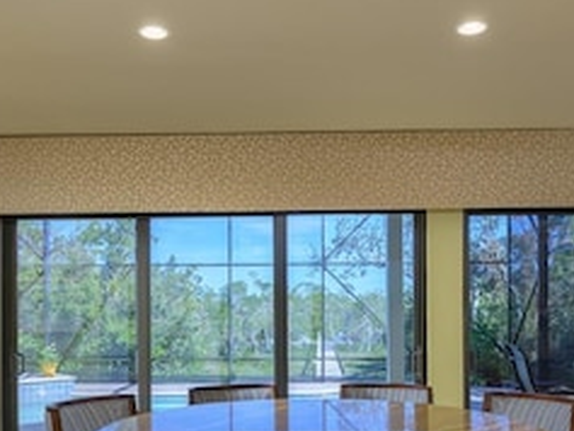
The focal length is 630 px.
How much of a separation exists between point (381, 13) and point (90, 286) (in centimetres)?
266

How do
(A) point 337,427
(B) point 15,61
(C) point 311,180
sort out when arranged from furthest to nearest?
(C) point 311,180
(B) point 15,61
(A) point 337,427

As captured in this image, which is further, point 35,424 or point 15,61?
point 35,424

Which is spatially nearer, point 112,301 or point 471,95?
point 471,95

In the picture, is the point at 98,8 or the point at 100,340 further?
the point at 100,340

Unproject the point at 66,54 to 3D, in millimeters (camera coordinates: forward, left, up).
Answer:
(2818, 943, 665)

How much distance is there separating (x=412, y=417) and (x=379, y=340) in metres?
1.83

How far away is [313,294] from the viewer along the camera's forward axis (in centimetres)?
413

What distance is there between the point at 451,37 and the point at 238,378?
247 cm

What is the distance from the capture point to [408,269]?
4150 mm

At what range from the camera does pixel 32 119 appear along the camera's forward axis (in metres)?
3.68

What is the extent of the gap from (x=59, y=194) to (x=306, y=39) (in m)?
2.02

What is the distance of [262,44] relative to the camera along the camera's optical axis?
9.02 feet

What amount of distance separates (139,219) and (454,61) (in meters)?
2.22

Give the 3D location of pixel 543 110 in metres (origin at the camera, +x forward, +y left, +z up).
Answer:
(3.63, -1.43, 0.56)

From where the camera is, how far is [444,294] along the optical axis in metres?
3.98

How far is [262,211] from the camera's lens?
3.94 m

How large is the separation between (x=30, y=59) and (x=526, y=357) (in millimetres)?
3365

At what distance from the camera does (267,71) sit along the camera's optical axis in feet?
9.98

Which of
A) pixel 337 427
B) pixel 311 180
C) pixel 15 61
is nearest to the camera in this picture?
pixel 337 427

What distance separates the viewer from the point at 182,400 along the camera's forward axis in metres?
4.11

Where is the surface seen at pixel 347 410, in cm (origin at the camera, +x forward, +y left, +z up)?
(249, -25, -81)

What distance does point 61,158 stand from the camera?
13.0 ft
